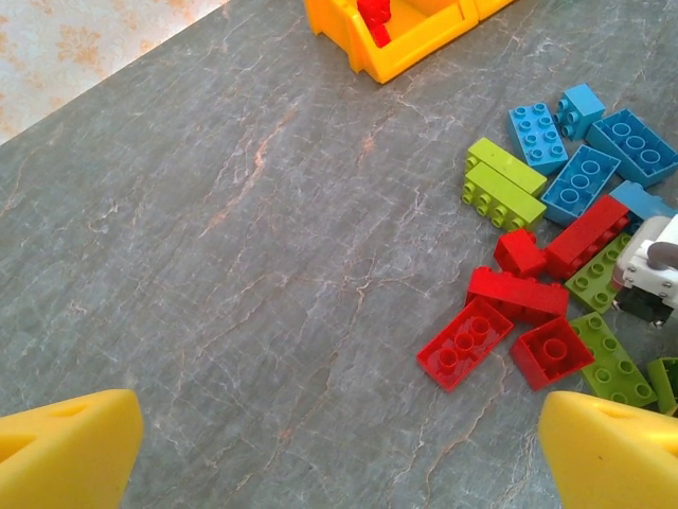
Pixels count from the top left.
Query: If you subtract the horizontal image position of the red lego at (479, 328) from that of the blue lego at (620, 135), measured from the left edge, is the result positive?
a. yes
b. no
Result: a
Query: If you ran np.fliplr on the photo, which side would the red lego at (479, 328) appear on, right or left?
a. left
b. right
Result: a
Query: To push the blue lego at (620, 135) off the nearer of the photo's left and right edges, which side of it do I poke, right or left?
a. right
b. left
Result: b
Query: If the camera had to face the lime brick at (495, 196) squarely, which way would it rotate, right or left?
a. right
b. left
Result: a
